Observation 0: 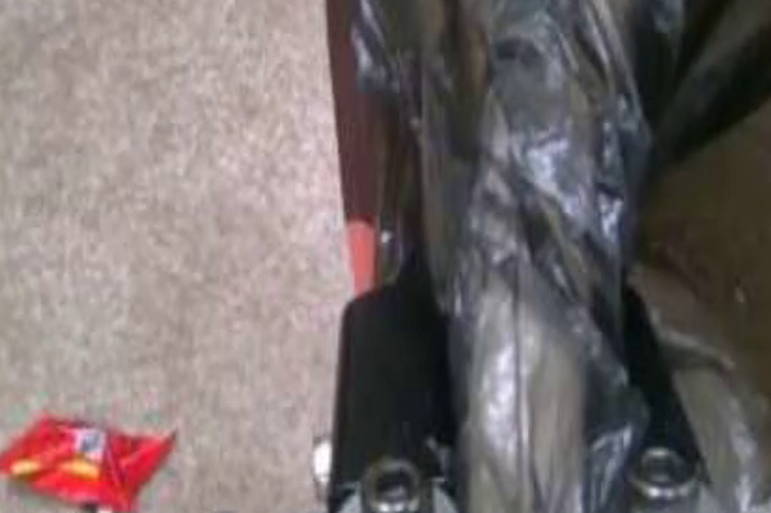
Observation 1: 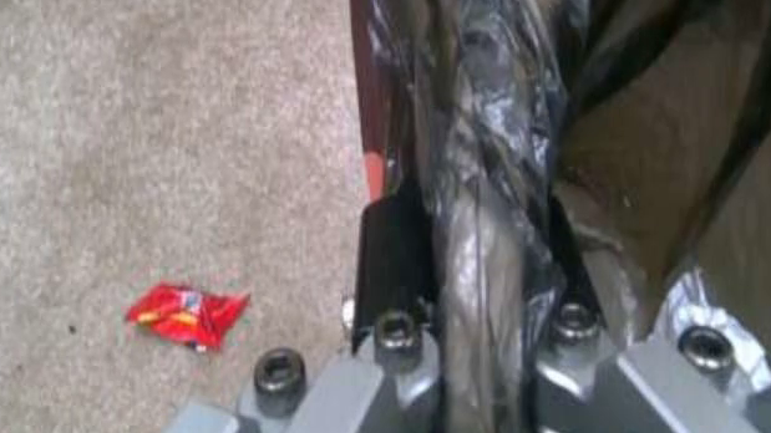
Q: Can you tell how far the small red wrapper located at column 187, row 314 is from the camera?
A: 43.3 cm
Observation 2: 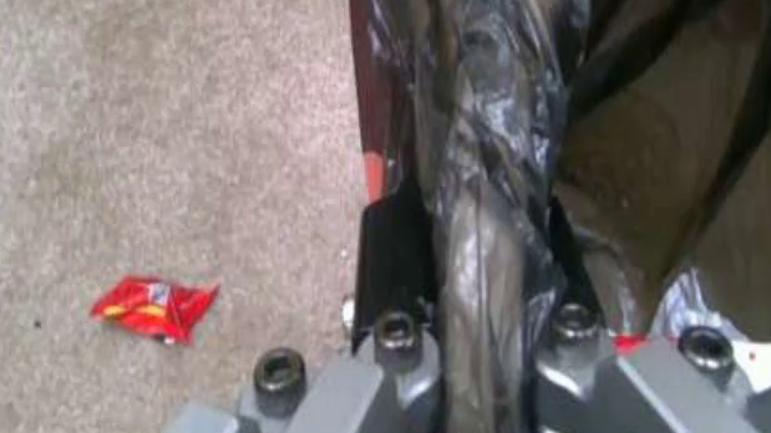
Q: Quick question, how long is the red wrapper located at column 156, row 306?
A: 7.6 cm
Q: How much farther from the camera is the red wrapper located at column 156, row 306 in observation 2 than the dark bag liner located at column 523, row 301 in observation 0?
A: 32.0 cm
